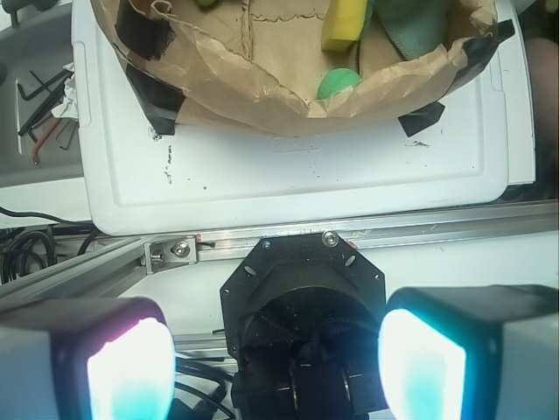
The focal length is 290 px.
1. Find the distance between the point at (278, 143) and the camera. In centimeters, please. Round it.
Approximately 26 centimeters.
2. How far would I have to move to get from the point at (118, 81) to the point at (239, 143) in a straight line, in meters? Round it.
Approximately 0.13 meters.
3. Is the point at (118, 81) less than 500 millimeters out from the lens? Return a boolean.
True
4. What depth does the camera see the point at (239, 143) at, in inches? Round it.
Approximately 10 inches.
